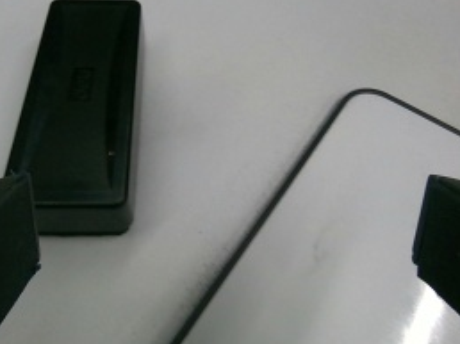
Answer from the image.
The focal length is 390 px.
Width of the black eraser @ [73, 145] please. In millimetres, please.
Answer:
49
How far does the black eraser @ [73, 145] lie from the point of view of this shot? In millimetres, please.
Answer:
161
